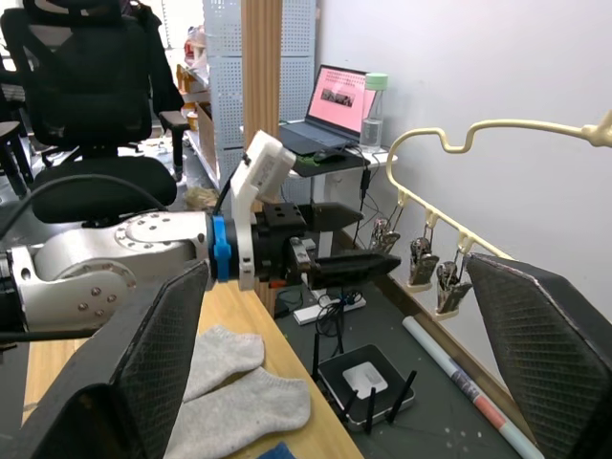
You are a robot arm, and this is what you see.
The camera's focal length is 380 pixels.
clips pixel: (422, 262)
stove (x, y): not visible
